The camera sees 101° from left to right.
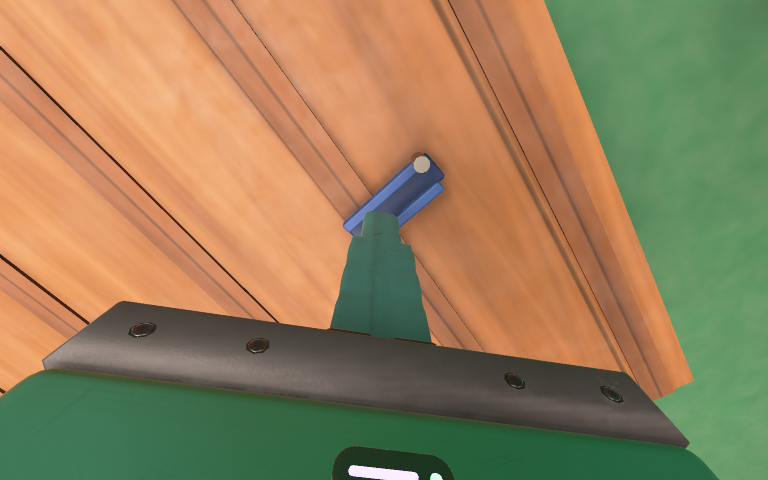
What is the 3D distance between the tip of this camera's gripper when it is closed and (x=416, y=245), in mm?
78

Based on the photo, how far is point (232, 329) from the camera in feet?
0.24

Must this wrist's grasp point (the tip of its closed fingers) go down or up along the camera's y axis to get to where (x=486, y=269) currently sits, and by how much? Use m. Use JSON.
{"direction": "down", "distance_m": 0.034}

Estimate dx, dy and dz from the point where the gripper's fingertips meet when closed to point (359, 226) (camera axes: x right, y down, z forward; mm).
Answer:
(-17, -4, 56)

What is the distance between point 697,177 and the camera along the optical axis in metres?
0.42

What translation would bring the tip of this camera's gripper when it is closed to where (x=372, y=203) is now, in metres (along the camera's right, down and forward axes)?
(-0.006, -0.022, 0.041)

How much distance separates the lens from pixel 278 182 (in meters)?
0.25

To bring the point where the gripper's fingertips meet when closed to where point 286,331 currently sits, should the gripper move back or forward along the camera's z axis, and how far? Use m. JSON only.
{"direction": "back", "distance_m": 0.134}

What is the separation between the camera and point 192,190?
0.26 m

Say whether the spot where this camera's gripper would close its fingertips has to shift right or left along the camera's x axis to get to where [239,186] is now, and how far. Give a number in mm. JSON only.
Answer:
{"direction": "left", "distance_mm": 113}

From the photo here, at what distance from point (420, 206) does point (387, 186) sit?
3.0 cm

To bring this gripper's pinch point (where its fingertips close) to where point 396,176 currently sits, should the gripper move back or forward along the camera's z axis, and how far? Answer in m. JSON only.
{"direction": "forward", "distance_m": 0.034}

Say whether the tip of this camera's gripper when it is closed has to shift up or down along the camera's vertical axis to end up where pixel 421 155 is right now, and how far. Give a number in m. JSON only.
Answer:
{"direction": "up", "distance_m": 0.053}

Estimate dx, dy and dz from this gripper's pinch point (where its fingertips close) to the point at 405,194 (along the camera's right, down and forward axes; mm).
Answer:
(20, -30, 46)

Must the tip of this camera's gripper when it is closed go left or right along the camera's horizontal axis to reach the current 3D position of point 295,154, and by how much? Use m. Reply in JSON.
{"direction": "left", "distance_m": 0.065}

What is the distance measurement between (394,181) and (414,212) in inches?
1.11

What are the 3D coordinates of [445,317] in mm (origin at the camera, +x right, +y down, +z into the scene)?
(59, 75, 305)

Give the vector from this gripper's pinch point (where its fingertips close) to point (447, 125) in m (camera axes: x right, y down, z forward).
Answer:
(0.051, -0.080, 0.032)

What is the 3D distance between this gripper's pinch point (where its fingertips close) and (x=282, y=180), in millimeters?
99

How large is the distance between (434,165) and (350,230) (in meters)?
0.08
